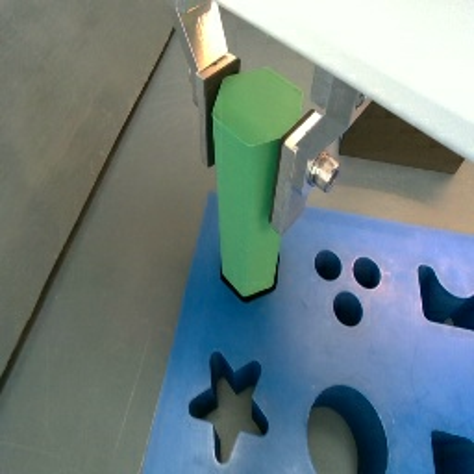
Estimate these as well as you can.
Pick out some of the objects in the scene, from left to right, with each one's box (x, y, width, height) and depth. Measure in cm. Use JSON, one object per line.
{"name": "blue shape sorting board", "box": [144, 196, 330, 278], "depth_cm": 18.4}
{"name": "brown wooden block", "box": [339, 102, 124, 72], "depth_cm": 29.2}

